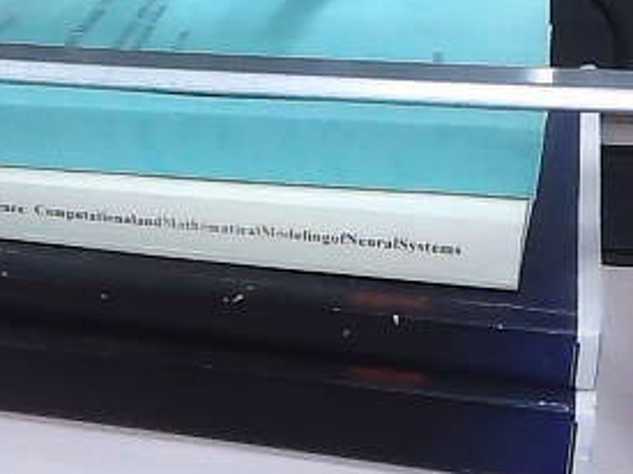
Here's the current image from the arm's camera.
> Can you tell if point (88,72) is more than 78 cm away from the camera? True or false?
False.
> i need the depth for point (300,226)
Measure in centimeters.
It's about 33.6 cm away.
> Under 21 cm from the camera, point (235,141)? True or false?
False.
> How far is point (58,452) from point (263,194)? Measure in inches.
It's about 4.2 in.
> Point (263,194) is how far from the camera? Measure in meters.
The depth is 0.339 m.
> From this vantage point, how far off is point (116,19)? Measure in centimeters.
Estimated at 40.7 cm.
